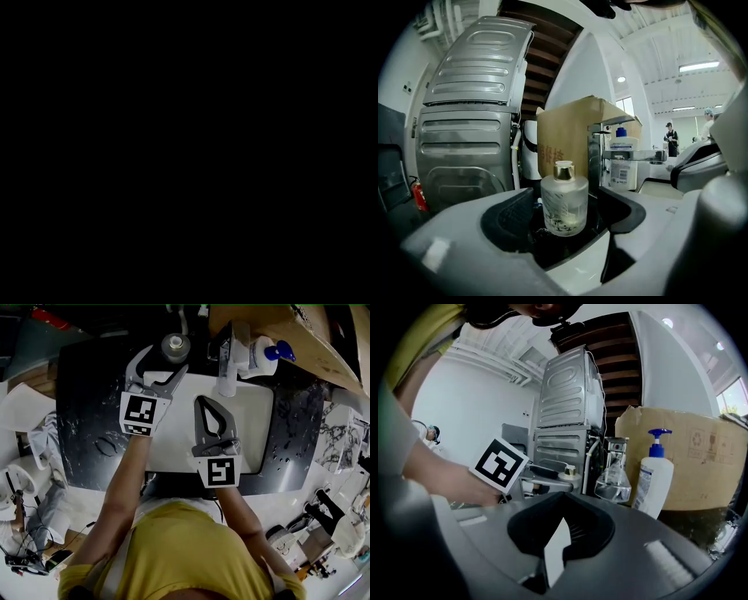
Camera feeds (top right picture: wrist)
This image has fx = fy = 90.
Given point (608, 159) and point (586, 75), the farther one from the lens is point (586, 75).
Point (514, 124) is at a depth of 38.2 centimetres.
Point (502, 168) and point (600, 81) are 113.2 centimetres apart.
